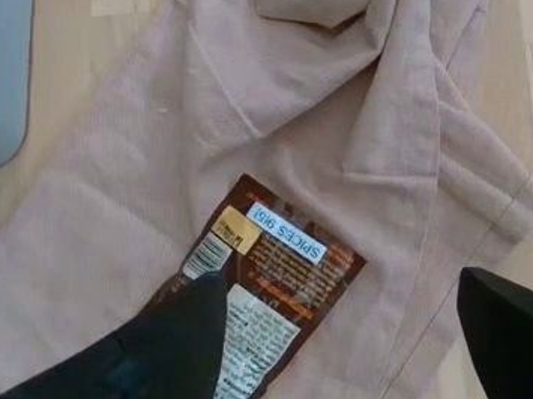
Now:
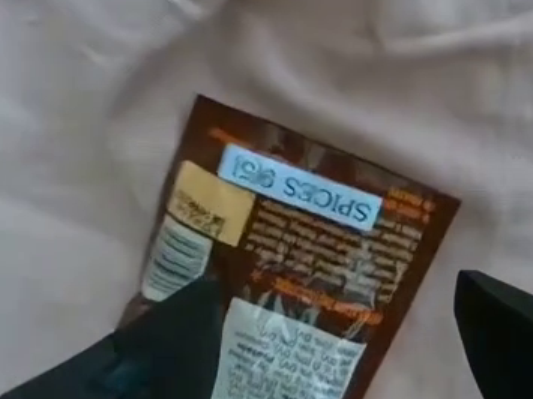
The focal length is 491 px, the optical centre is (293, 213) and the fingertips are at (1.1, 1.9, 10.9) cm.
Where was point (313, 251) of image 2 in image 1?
[285, 268]
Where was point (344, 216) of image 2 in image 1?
[305, 253]
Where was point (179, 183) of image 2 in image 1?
[222, 216]
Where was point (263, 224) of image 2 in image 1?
[262, 247]
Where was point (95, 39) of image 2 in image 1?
[205, 134]
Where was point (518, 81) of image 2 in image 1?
[408, 208]
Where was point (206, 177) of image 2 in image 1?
[238, 215]
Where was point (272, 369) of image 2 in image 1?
[245, 330]
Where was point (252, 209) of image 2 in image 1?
[259, 237]
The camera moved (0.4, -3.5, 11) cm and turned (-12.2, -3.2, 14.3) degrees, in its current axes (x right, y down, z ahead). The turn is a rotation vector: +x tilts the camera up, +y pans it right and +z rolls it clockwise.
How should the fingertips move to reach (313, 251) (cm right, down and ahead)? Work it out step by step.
In image 1: (285, 268)
Lens distortion: small
Without the rotation = (285, 268) rotated by (12.2, 3.2, -14.3) degrees = (313, 161)
Shift in y = 161 - 251 = -90 px
Pixels from centre = 161 - 213 = -52 px
Depth = (focal length * move down - pixels from centre * move ahead) / shift = (491 * (-3.5) - (-52) * 11) / (-90) = (-1718.5 - (-572)) / (-90) = -1146.5 / (-90) = 12.7 cm
Right of the camera = (x - centre x) * depth / focal length = (313 - 293) * 12.7 / 491 = 0.5 cm
Down from the camera = (y - centre y) * depth / focal length = (251 - 213) * 12.7 / 491 = 1.0 cm
From the fingertips = (right, down, depth) - fingertips = (0.5, 1.0, 12.7) - (1.1, 1.9, 10.9) = (-0.6, -0.9, 1.8) cm
Would the fingertips close on that exact spot? no
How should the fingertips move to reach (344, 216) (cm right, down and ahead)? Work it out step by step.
In image 1: (305, 253)
Lens distortion: small
Without the rotation = (305, 253) rotated by (12.2, 3.2, -14.3) degrees = (329, 141)
Shift in y = 141 - 216 = -75 px
Pixels from centre = 141 - 213 = -72 px
Depth = (focal length * move down - pixels from centre * move ahead) / shift = (491 * (-3.5) - (-72) * 11) / (-75) = (-1718.5 - (-792)) / (-75) = -926.5 / (-75) = 12.4 cm
Right of the camera = (x - centre x) * depth / focal length = (344 - 293) * 12.4 / 491 = 1.3 cm
Down from the camera = (y - centre y) * depth / focal length = (216 - 213) * 12.4 / 491 = 0.1 cm
From the fingertips = (right, down, depth) - fingertips = (1.3, 0.1, 12.4) - (1.1, 1.9, 10.9) = (0.2, -1.8, 1.5) cm
Would the fingertips close on that exact spot? no
